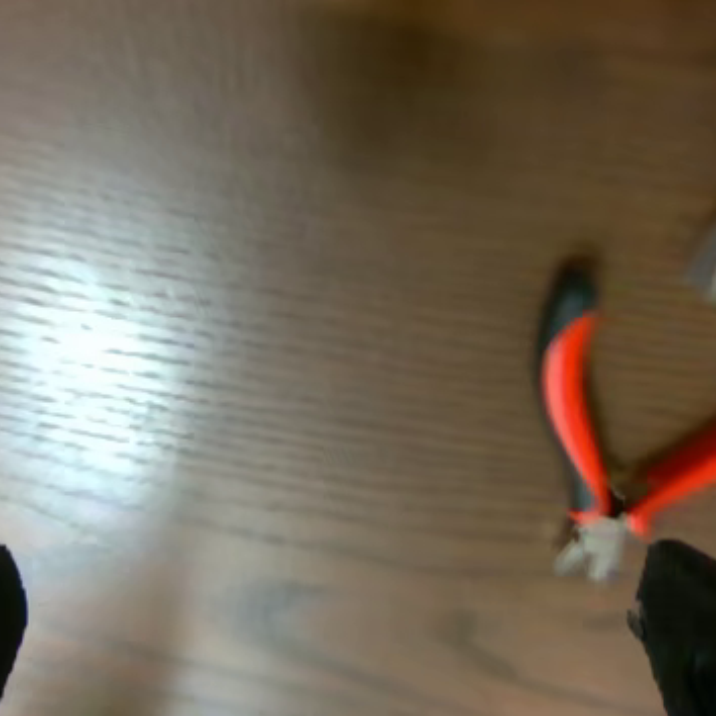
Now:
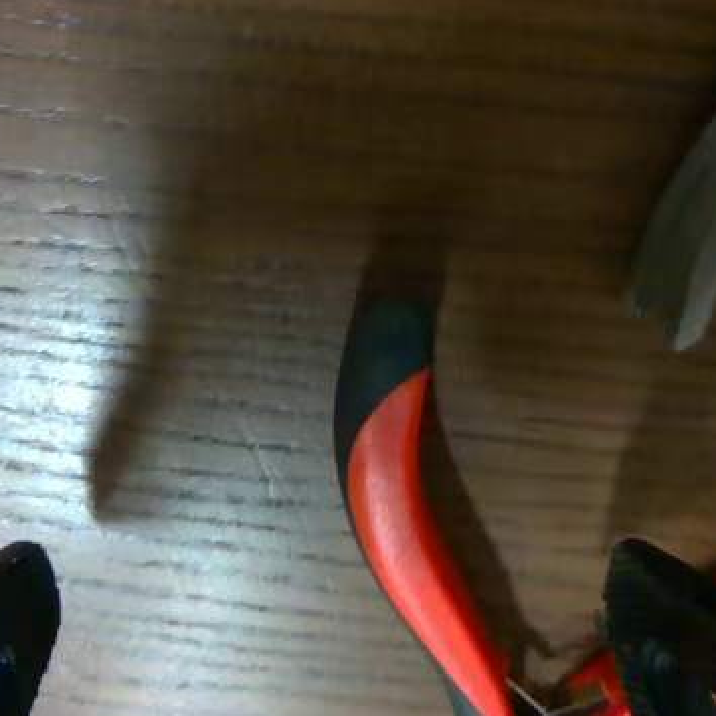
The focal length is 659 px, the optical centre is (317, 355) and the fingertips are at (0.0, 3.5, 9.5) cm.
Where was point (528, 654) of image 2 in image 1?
[611, 468]
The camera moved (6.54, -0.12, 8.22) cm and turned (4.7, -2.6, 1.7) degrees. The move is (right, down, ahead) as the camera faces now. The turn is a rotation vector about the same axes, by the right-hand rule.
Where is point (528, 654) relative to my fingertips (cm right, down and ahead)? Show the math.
Match in image 1: (611, 468)
Lens distortion: small
Corrected for the turn = (611, 468) rotated by (-4.7, 2.6, -1.7) degrees = (657, 518)
Shift in y = 518 - 654 = -136 px
Pixels from centre = 518 - 355 = 163 px
Depth = (focal length * move down - pixels from centre * move ahead) / shift = (659 * (-0.12) - 163 * 8.22) / (-136) = (-79.08 - 1339.86) / (-136) = -1418.94 / (-136) = 10.4 cm
Right of the camera = (x - centre x) * depth / focal length = (528 - 317) * 10.4 / 659 = 3.3 cm
Down from the camera = (y - centre y) * depth / focal length = (654 - 355) * 10.4 / 659 = 4.7 cm
Offset = (right, down, depth) - fingertips = (3.3, 4.7, 10.4) - (0.0, 3.5, 9.5) = (3.3, 1.2, 0.9) cm
Between the fingers? maybe
